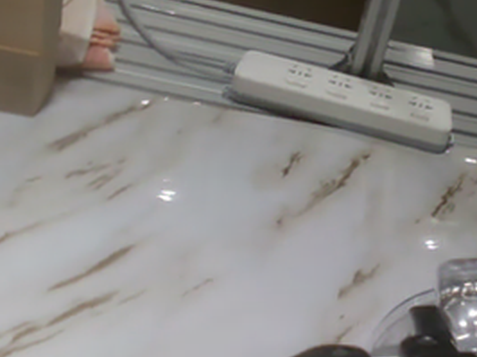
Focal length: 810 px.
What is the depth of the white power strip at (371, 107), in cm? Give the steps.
Real size ~ 21.6 cm
Edges: (236, 73), (450, 128)
Size in pixels = sqrt((450 - 236)**2 + (128 - 73)**2) = 221 px
Depth = focal length * real size / size in pixels = 810 * 21.6 / 221 = 79.2 cm
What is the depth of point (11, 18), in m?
0.64
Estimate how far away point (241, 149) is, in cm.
71.7
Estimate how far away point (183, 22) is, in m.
0.92
